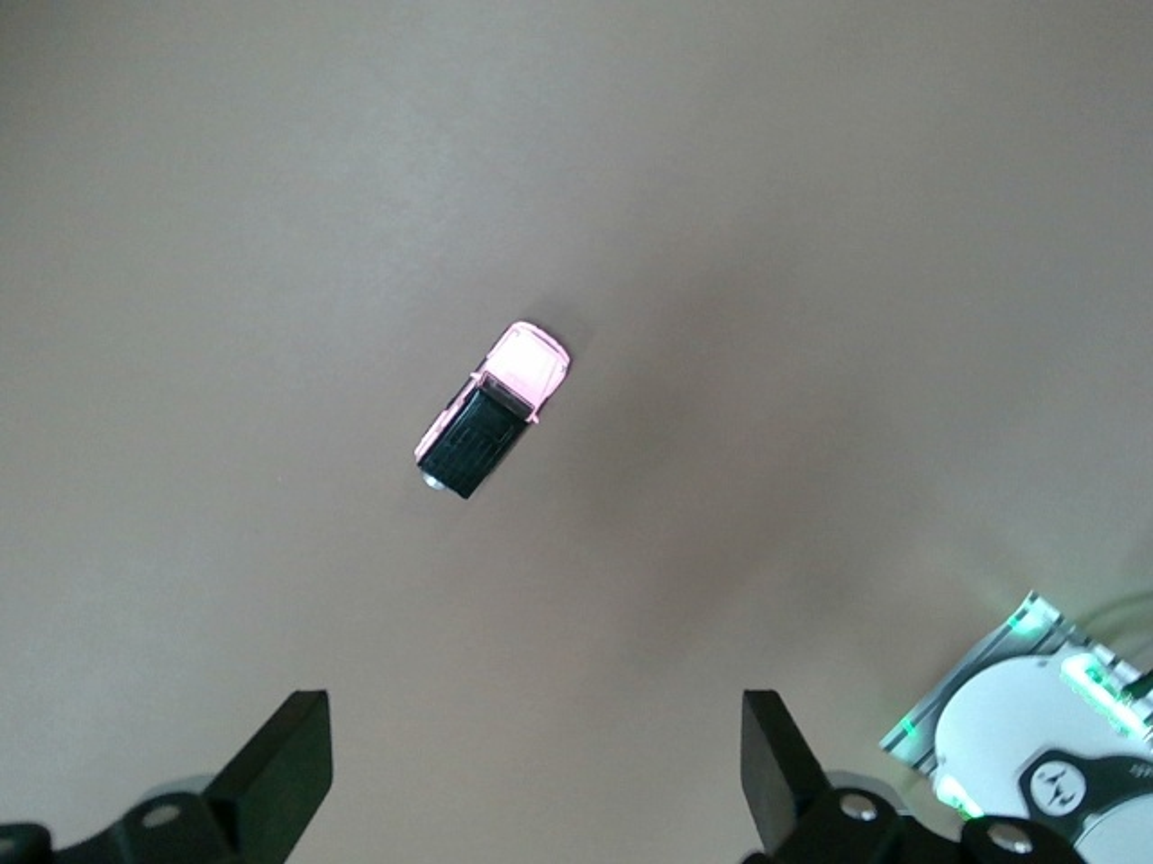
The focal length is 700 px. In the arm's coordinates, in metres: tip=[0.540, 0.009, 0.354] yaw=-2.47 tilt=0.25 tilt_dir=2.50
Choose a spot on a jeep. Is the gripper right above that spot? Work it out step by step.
Jeep: pixel (492, 411)
Going straight down, the gripper lands at: (534, 375)
Offset right in the picture ≈ -0.028 m
Offset up in the picture ≈ -0.020 m
Picture right, in the arm's axes = (cos(yaw), sin(yaw)) = (cos(-2.47), sin(-2.47)) = (-0.783, -0.622)
Picture up, in the arm's axes = (-sin(yaw), cos(yaw)) = (0.622, -0.783)
Move = offset right * picture right + offset up * picture up = -0.028 * (-0.783, -0.622) + (-0.020) * (0.622, -0.783) = (0.009, 0.033) m
Target = tip + move = (0.540, 0.009) + (0.009, 0.033) = (0.549, 0.042) m
Distance to move = sqrt(0.009^2 + 0.033^2) = 0.034 m
Lined up (within 0.02 m)? 0.034 >= 0.02, so no
